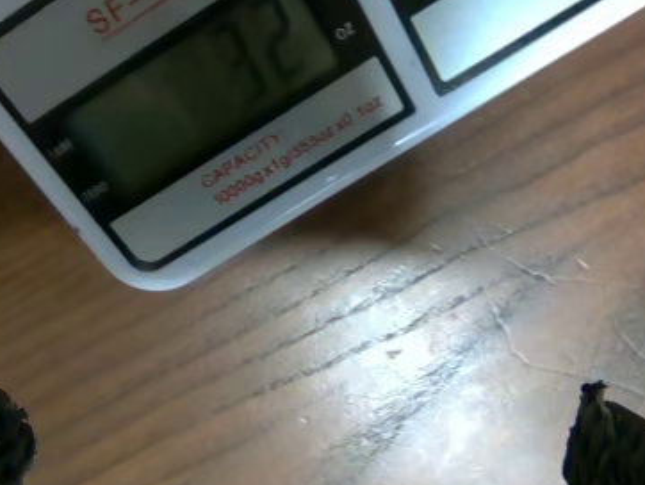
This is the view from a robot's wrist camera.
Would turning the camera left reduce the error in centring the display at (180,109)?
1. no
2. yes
2
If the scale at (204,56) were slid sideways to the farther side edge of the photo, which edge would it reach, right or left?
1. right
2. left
1
